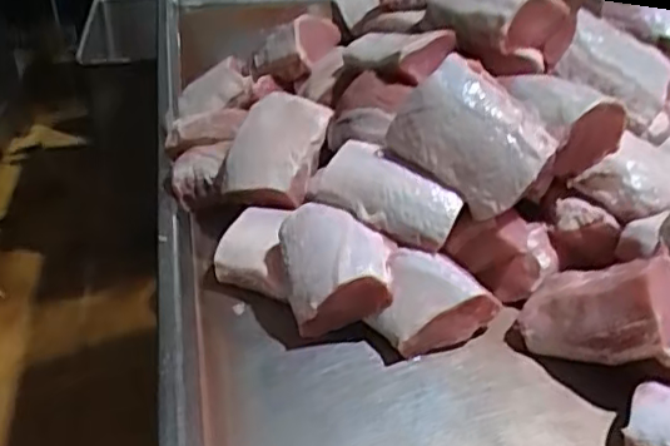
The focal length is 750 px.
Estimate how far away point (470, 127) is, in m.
0.81
